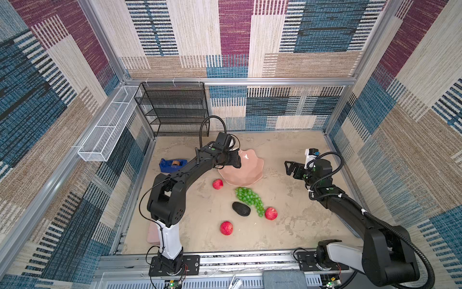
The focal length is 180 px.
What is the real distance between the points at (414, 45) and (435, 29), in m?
0.069
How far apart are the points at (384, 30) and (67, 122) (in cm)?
129.9
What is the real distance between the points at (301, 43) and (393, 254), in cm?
84.8
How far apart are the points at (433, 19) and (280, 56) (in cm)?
51.5
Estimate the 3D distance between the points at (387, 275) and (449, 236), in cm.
36.4
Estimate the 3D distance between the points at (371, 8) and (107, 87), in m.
1.186
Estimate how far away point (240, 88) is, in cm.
103.3
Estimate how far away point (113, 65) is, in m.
0.873
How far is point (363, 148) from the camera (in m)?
0.930
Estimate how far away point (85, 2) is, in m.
0.688
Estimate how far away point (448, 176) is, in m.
0.563
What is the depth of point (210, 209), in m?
0.903
